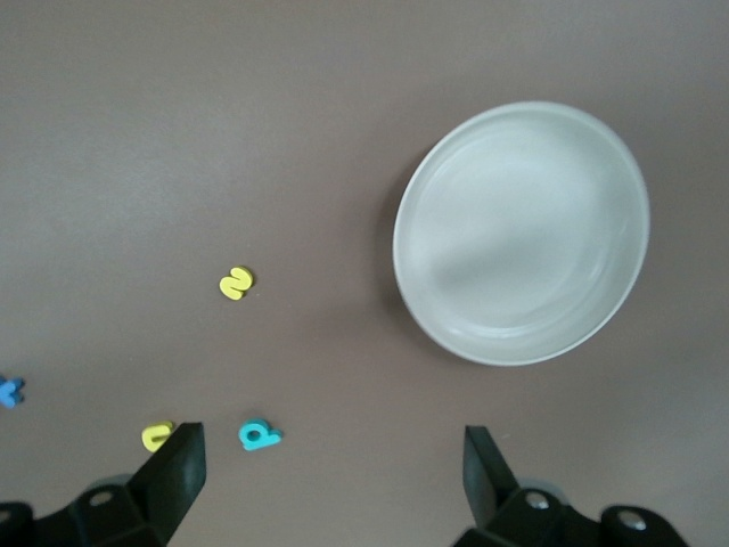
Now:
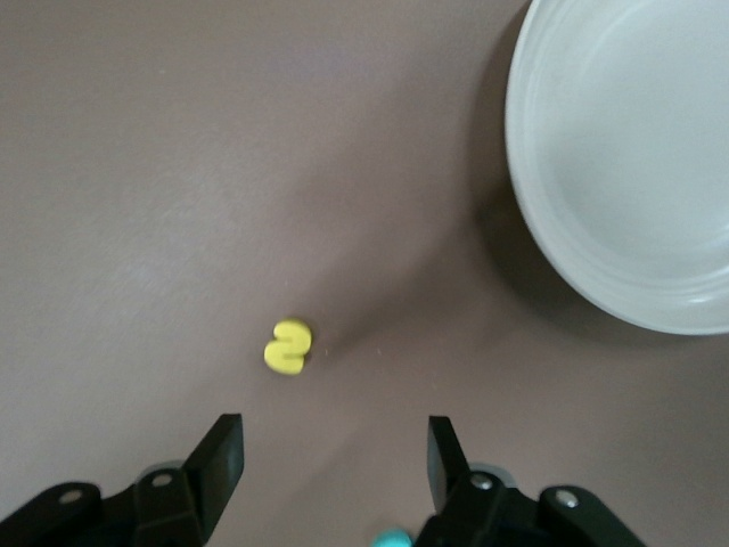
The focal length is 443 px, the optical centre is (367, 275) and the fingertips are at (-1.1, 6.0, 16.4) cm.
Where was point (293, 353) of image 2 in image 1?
[238, 287]
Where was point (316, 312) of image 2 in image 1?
[260, 268]
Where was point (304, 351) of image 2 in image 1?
[245, 288]
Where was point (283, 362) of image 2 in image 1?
[230, 290]
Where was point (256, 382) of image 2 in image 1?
[211, 296]
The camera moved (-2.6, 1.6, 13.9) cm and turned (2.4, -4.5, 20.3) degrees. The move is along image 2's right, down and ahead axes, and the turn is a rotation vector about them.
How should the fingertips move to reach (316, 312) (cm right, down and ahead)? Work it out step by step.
Match in image 1: (260, 268)
Lens distortion: small, but the point shifts too little to triangulate reliably
Estimated depth ≈ 21.8 cm
Right of the camera = (x - centre x) × depth / focal length = (316 - 367) × 21.8 / 443 = -2.5 cm
Down from the camera = (y - centre y) × depth / focal length = (312 - 275) × 21.8 / 443 = 1.8 cm
From the fingertips = (right, down, depth) - fingertips = (-2.5, 1.8, 21.8) - (-1.1, 6.0, 16.4) = (-1.4, -4.2, 5.4) cm
Between the fingers? no
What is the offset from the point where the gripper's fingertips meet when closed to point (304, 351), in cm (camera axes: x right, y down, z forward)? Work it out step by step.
Match in image 1: (245, 288)
Lens distortion: small
Without the rotation = (245, 288) rotated by (-2.4, 4.5, -20.3) degrees = (296, 341)
Shift in y = 341 - 351 = -10 px
Pixels from centre = 341 - 275 = 66 px
Depth = (focal length × move down - pixels from centre × move ahead) / shift = (443 × 1.6 - 66 × 13.9) / (-10) = (708.8 - 917.4) / (-10) = -208.6 / (-10) = 20.9 cm
Right of the camera = (x - centre x) × depth / focal length = (304 - 367) × 20.9 / 443 = -3.0 cm
Down from the camera = (y - centre y) × depth / focal length = (351 - 275) × 20.9 / 443 = 3.6 cm
From the fingertips = (right, down, depth) - fingertips = (-3.0, 3.6, 20.9) - (-1.1, 6.0, 16.4) = (-1.9, -2.4, 4.5) cm
Between the fingers? no
